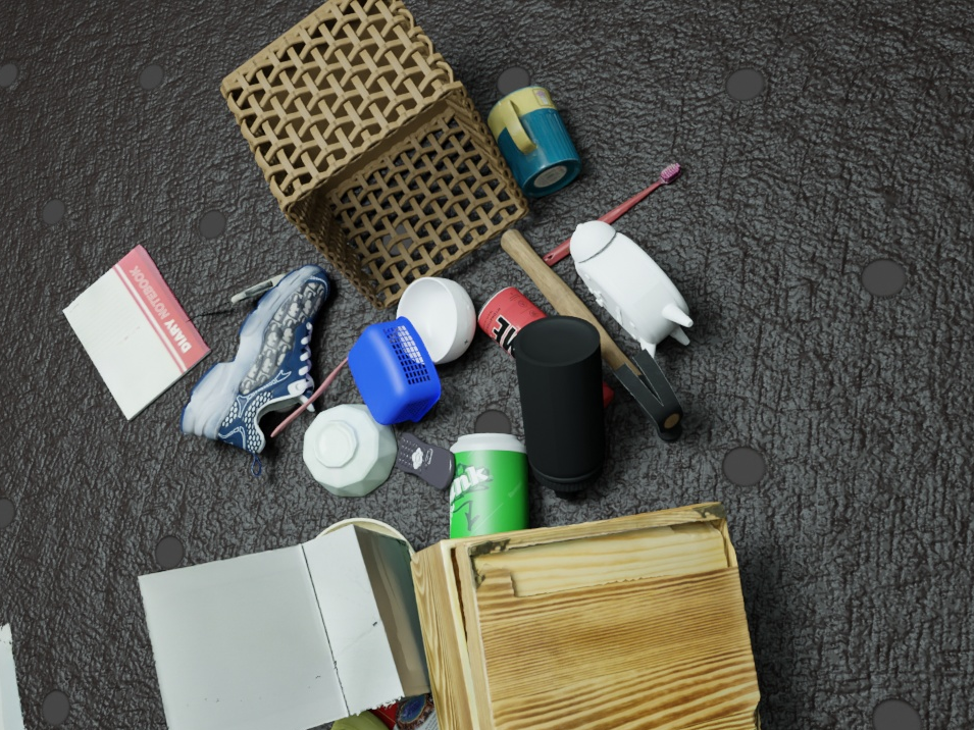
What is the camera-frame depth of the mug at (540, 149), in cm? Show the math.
Edge pixels: (511, 92), (560, 189)
True span parallel to the image plane ≈ 12.9 cm
Span in the image = sqrt((560 - 511)^2 + (189 - 92)^2) = 109 px
Focal length ≈ 940 px
Distance from the camera = focal length * true span / span in the image = 940 * 12.9 / 109 = 111.2 cm
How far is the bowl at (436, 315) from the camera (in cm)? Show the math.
Edge pixels: (412, 282), (466, 351)
True span parallel to the image plane ≈ 10.4 cm
Span in the image = sqrt((466 - 412)^2 + (351 - 282)^2) = 88 px
Distance from the camera = focal length * true span / span in the image = 940 * 10.4 / 88 = 111.1 cm
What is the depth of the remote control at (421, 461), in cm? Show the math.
Edge pixels: (397, 446), (454, 474)
True span parallel to the image plane ≈ 7.3 cm
Span in the image = sqrt((454 - 397)^2 + (474 - 446)^2) = 64 px
Distance from the camera = focal length * true span / span in the image = 940 * 7.3 / 64 = 107.2 cm
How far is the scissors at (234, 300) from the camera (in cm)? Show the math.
Edge pixels: (195, 318), (286, 273)
True span parallel to the image plane ≈ 13.3 cm
Span in the image = sqrt((286 - 195)^2 + (318 - 273)^2) = 102 px
Distance from the camera = focal length * true span / span in the image = 940 * 13.3 / 102 = 122.6 cm
